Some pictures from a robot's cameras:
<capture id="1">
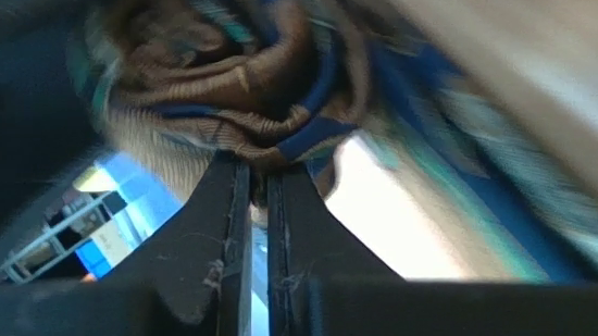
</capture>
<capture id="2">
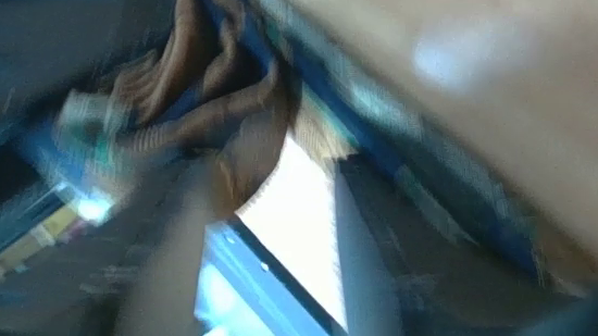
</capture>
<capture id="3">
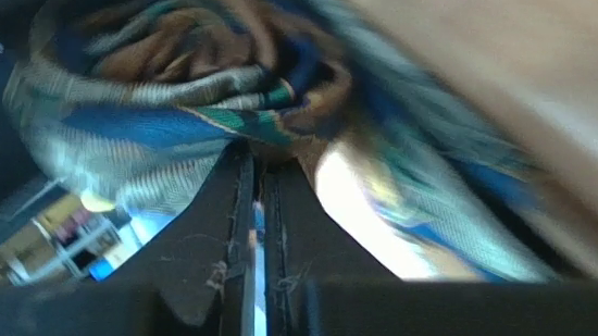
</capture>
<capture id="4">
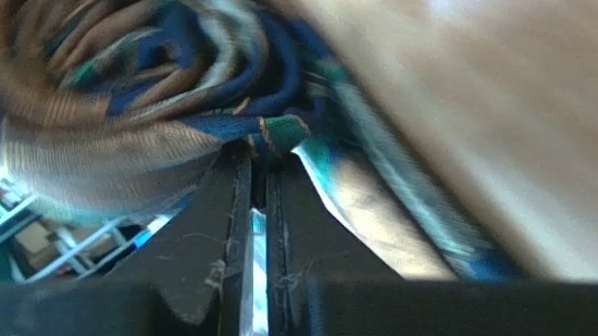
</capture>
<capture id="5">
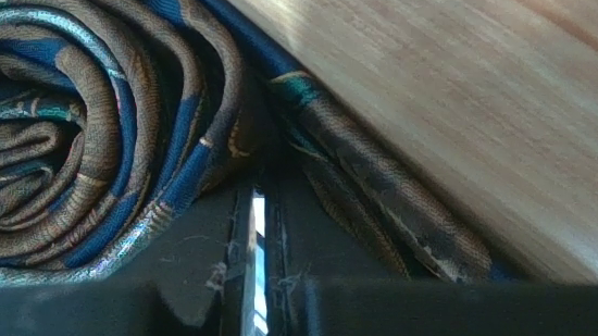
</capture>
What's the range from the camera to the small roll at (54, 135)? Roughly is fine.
Roughly 5 in.
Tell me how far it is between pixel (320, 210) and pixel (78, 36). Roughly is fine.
Roughly 2 in.
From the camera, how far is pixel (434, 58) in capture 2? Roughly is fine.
Roughly 4 in.
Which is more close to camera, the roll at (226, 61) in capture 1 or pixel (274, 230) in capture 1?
Pixel (274, 230) in capture 1.
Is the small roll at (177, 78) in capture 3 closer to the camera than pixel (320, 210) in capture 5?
No.
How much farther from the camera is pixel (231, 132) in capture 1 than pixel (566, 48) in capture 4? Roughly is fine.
2 in.
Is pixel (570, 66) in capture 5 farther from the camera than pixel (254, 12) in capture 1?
No.
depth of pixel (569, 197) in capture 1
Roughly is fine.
Roughly 5 in.
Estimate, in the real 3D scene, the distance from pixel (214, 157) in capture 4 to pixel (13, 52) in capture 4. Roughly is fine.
Roughly 2 in.
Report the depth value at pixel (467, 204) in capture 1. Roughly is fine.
Roughly 6 in.
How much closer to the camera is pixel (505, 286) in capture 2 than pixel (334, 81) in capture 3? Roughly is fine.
2 in.
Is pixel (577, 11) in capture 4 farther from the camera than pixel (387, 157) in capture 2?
No.
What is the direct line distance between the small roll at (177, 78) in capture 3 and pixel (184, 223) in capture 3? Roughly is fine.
Roughly 2 in.
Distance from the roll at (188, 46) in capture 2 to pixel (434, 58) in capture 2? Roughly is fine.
Roughly 2 in.
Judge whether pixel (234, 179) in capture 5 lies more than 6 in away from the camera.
No.
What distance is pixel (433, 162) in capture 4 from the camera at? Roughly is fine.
Roughly 5 in.
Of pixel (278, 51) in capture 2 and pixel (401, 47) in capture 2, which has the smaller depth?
Pixel (401, 47) in capture 2.
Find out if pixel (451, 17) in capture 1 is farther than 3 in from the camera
Yes.
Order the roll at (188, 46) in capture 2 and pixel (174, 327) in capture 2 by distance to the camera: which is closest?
Pixel (174, 327) in capture 2.
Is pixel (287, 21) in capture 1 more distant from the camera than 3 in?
Yes.
